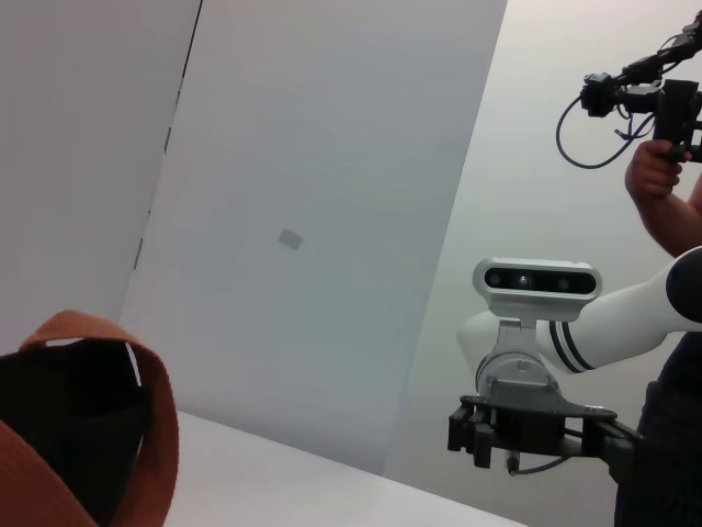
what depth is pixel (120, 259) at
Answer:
around 88.4 centimetres
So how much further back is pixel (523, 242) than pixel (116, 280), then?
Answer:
around 126.4 centimetres
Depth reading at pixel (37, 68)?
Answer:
around 63.7 centimetres
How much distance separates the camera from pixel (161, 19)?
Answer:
around 84.4 centimetres
